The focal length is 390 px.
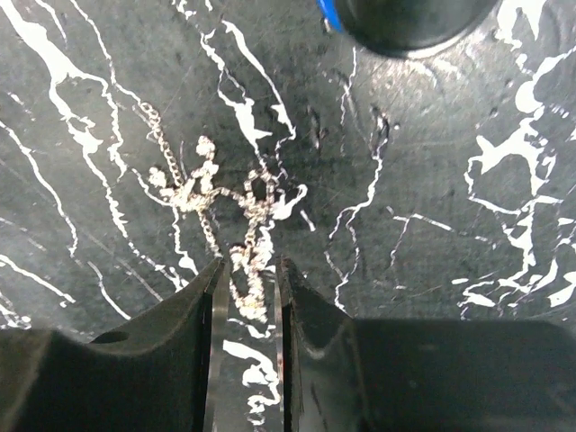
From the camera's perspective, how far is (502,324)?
0.035 meters

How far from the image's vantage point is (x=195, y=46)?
0.412 feet

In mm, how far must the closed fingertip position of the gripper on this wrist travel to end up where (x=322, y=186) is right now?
42

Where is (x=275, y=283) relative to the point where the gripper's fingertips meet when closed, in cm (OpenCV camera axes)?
(0.9, 1.3, 3.7)

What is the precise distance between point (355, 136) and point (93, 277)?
0.151 m

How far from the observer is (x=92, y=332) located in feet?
0.745

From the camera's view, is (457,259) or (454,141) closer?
(454,141)

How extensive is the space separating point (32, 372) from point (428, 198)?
0.143m

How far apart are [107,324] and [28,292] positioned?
4.6 centimetres

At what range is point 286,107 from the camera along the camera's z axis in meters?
0.135

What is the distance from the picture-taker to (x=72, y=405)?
4.0 cm

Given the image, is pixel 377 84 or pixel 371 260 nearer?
pixel 377 84

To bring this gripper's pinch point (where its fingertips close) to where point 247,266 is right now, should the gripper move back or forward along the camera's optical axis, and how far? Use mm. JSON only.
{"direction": "forward", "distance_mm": 34}

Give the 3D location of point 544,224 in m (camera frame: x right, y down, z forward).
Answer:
(0.100, 0.003, 0.155)

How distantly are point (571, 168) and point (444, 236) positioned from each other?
0.160 ft

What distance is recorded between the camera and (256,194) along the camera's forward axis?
15.8cm

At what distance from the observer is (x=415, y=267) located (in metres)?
0.174

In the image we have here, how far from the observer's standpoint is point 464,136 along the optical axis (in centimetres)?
13.7

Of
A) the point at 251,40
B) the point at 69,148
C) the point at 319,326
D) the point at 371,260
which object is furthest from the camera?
the point at 371,260

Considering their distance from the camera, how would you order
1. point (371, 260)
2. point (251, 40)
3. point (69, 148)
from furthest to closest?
1. point (371, 260)
2. point (69, 148)
3. point (251, 40)

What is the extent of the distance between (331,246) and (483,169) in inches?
2.58

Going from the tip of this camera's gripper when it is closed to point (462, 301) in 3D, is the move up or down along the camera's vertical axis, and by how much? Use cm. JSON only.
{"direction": "down", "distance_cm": 2.1}

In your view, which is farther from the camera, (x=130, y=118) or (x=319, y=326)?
(x=130, y=118)

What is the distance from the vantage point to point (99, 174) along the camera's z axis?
0.519 feet

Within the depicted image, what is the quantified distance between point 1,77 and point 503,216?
0.196 meters

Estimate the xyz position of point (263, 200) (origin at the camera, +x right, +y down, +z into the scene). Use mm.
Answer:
(-10, -6, 159)

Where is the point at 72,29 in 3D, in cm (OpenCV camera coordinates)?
(-7.1, -6.2, 12.5)
